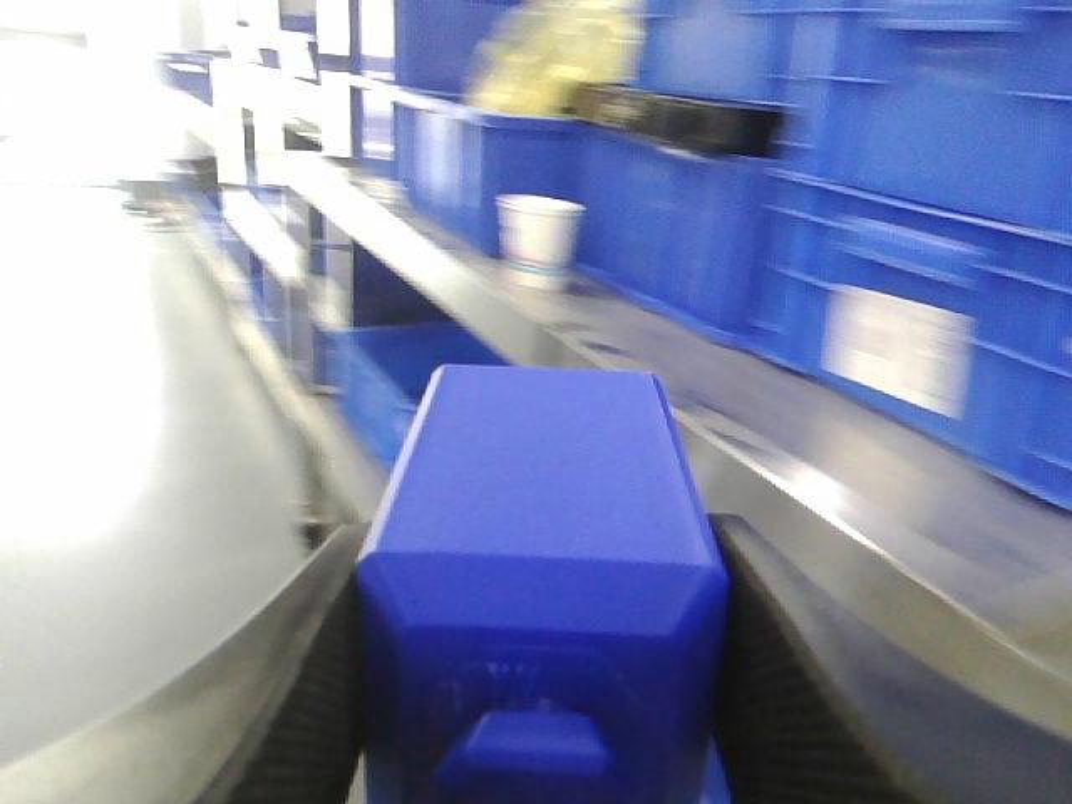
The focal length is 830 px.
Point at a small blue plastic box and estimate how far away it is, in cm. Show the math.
Location: (540, 505)
Opposite edges: (359, 584), (727, 584)
Size in the image = 727 − 359 = 368 px
Actual size ≈ 4.4 cm
Distance from the camera = focal length × actual size ÷ size in the image = 830 × 4.4 ÷ 368 = 9.9 cm
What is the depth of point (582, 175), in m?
1.046
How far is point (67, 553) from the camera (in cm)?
214.2
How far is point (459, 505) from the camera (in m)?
0.106
